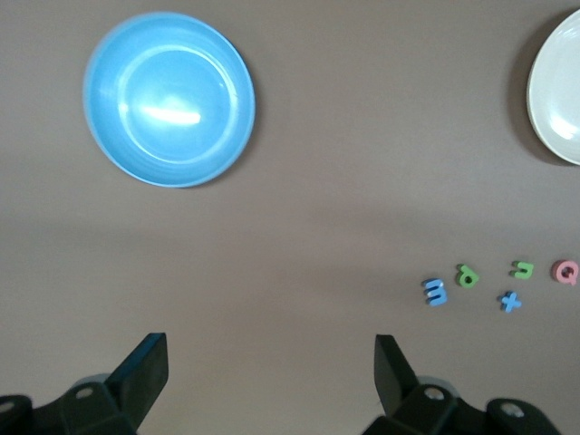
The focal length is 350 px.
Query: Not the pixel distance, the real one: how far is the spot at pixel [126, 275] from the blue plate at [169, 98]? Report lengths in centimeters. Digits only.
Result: 24.0
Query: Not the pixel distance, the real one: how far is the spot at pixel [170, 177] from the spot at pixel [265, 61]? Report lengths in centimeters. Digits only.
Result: 18.7
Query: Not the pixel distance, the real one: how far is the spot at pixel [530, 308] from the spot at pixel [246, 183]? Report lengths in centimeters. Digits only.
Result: 44.9
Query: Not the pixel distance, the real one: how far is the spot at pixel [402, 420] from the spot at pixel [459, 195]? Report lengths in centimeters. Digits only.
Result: 44.5
